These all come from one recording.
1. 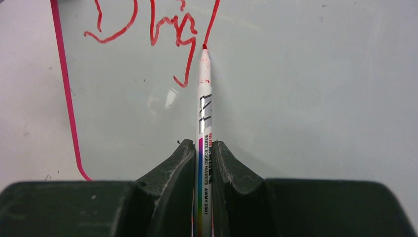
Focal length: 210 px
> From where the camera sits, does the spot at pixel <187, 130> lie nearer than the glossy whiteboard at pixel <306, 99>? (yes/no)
No.
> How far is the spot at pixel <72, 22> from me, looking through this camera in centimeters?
17.0cm from the camera.
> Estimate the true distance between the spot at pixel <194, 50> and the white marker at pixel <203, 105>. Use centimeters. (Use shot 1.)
My estimate is 4.9cm.
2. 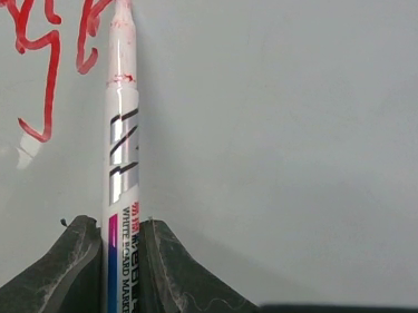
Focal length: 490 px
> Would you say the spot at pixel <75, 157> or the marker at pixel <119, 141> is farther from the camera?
I think the spot at pixel <75, 157>.
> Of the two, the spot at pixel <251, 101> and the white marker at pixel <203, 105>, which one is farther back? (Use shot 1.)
The spot at pixel <251, 101> is deeper.
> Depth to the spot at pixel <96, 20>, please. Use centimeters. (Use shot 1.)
I'd say 16.5cm.
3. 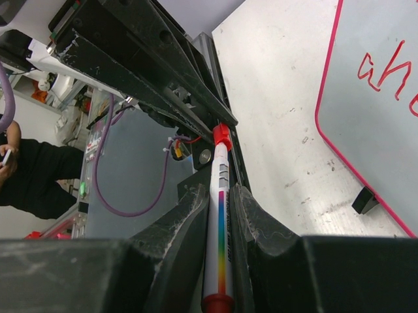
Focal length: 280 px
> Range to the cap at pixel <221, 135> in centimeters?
Looks like 19.9cm.
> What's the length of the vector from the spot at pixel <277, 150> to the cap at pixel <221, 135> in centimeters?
About 25.0cm, straight-line.
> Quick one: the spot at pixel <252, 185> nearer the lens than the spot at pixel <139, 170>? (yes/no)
Yes.
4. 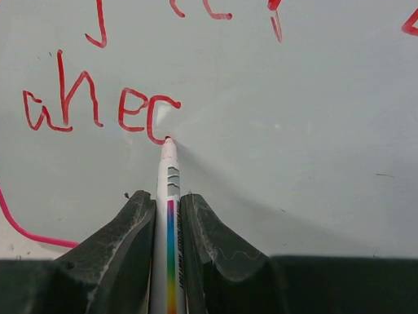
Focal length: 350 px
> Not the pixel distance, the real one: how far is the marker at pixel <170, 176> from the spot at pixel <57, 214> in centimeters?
My estimate is 13.9cm.
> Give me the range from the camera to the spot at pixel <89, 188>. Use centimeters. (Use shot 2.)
Roughly 17.1cm.
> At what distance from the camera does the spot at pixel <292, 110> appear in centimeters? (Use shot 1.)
15.7cm.
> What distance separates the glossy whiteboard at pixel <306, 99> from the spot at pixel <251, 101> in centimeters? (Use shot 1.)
About 3.9cm, straight-line.
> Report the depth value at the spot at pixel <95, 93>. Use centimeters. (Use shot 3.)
The camera is 116.5cm from the spot at pixel <95, 93>.
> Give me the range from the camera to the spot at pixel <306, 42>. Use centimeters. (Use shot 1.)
The spot at pixel <306, 42> sits about 13.7cm away.
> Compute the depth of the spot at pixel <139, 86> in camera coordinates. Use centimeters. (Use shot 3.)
Close to 19.5cm.
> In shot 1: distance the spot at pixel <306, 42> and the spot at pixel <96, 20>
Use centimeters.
I get 15.6cm.
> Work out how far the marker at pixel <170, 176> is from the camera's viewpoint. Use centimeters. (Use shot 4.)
It's 15.4cm away.
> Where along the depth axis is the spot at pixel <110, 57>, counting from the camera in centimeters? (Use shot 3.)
Maybe 18.0cm.
